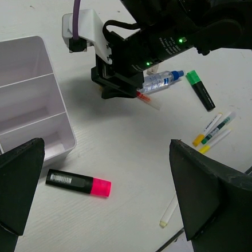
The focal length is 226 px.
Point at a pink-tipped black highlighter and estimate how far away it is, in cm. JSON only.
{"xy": [78, 182], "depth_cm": 35.8}
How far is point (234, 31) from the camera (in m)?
0.236
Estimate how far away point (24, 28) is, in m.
0.445
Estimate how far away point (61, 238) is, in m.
0.335
